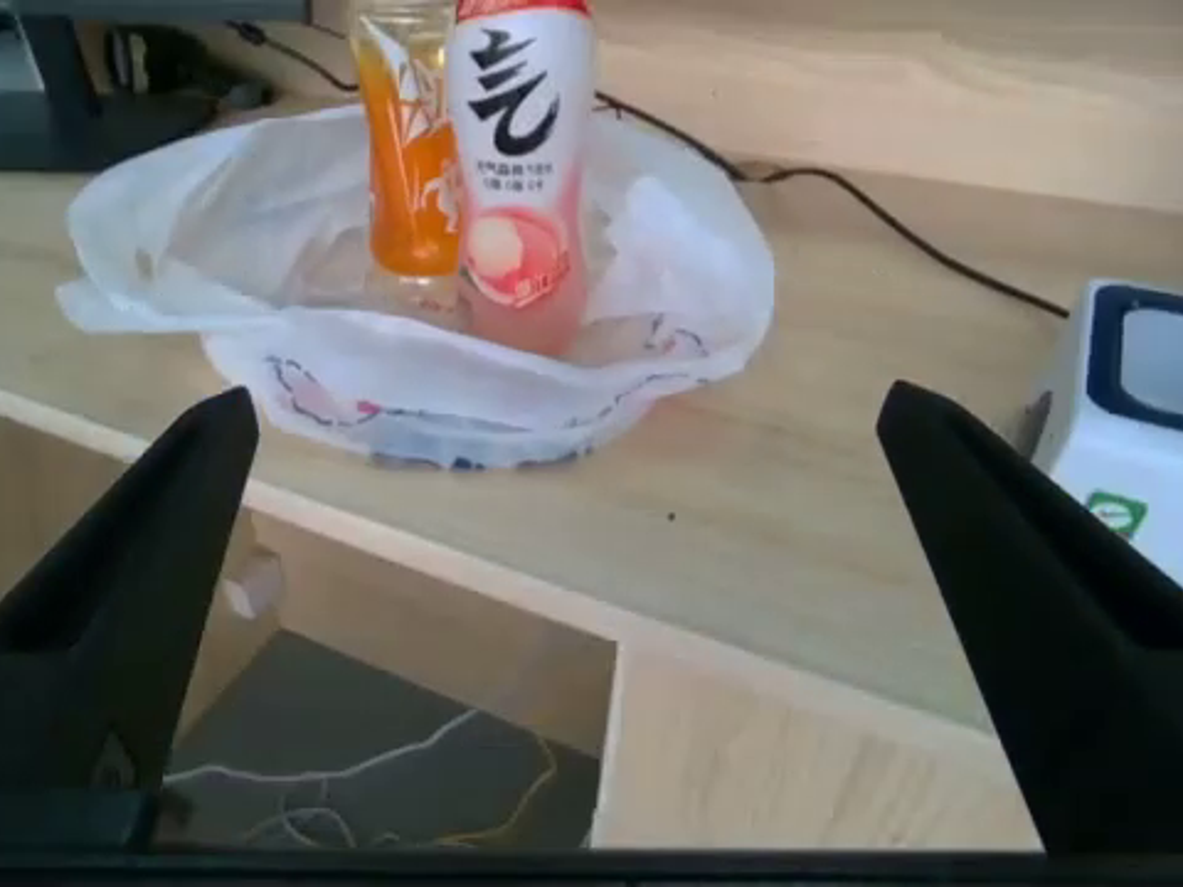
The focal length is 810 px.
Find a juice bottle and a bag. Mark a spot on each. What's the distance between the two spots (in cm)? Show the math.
Juice bottle: pixel (521, 50), depth ≈ 31.1 cm
Bag: pixel (218, 235), depth ≈ 44.1 cm
Gap across the image ≈ 17.0 cm
Depth gap = 44.1 - 31.1 = 13.0 cm
Straight-line distance = sqrt(gap across the image^2 + depth gap^2) = sqrt(17.0^2 + 13.0^2) = 21.4 cm
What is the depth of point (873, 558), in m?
0.31
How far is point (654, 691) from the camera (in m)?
0.32
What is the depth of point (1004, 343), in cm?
43.1
